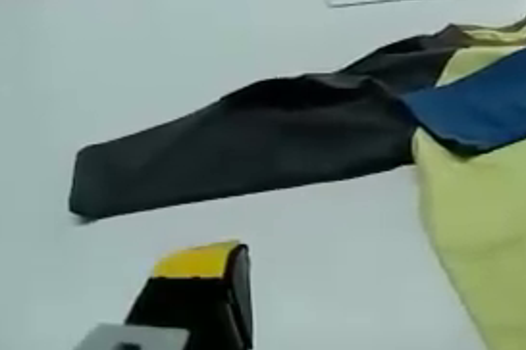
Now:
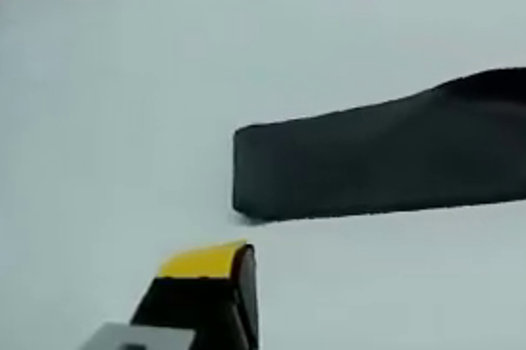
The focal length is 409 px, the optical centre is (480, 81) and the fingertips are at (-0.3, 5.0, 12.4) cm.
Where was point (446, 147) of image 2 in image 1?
[220, 150]
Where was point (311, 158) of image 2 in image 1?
[128, 167]
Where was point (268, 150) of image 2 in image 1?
[100, 164]
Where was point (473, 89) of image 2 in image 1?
[245, 99]
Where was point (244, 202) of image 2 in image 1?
[79, 205]
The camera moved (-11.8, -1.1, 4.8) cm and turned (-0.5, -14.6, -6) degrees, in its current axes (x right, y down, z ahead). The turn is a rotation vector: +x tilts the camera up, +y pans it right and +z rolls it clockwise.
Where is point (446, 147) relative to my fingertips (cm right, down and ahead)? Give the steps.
Same point in image 1: (220, 150)
Lens distortion: too large to triangulate
Depth: about 28.4 cm
Right of the camera = (x - centre x) * depth / focal length = (446 - 480) * 28.4 / 409 = -2.4 cm
Down from the camera = (y - centre y) * depth / focal length = (147 - 81) * 28.4 / 409 = 4.6 cm
Offset = (right, down, depth) - fingertips = (-2.4, 4.6, 28.4) - (-0.3, 5.0, 12.4) = (-2.1, -0.4, 16.0) cm
Between the fingers? no
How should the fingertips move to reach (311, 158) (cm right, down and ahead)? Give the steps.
Same point in image 1: (128, 167)
Lens distortion: too large to triangulate
Depth: about 26.6 cm
Right of the camera: about -11.9 cm
Down from the camera: about 5.4 cm
Offset = (right, down, depth) - fingertips = (-11.9, 5.4, 26.6) - (-0.3, 5.0, 12.4) = (-11.6, 0.4, 14.2) cm
Between the fingers? no
